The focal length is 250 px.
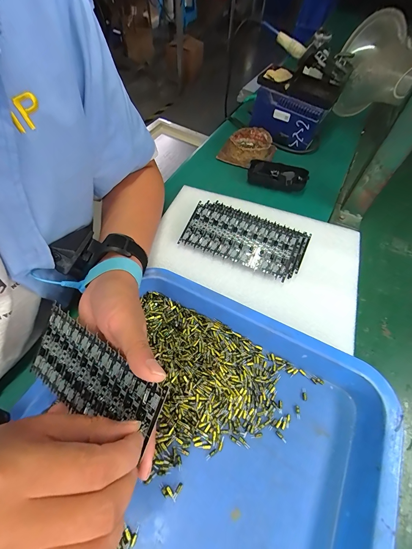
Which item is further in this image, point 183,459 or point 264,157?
point 264,157

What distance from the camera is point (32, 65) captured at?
0.610ft

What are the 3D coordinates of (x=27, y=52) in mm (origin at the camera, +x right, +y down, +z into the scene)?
(-128, -160, 180)

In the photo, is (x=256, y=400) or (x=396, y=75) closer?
(x=256, y=400)

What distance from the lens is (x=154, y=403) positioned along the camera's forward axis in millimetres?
192

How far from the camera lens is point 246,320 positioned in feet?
1.00

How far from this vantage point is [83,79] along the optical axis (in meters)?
0.23

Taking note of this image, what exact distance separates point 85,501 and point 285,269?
31.2cm

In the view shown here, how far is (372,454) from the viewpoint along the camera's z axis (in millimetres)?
251

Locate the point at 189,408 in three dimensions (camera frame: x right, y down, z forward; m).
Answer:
(-0.018, 0.146, 0.273)

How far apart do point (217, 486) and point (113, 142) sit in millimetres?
385

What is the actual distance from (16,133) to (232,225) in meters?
0.27

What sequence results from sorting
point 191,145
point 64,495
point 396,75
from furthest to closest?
point 191,145 → point 396,75 → point 64,495

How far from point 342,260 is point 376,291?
0.220 ft

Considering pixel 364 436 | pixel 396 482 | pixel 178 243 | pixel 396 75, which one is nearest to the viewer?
pixel 396 482

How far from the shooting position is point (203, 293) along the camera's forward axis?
0.32 metres

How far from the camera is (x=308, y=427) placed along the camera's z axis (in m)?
0.27

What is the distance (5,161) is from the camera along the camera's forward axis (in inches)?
7.84

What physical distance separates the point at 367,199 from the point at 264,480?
41.4 centimetres

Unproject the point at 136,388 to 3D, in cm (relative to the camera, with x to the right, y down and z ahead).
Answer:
(-5.6, 9.2, 20.3)

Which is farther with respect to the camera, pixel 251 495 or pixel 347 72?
pixel 347 72

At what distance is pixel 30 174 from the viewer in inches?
8.75

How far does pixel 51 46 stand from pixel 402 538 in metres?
0.52
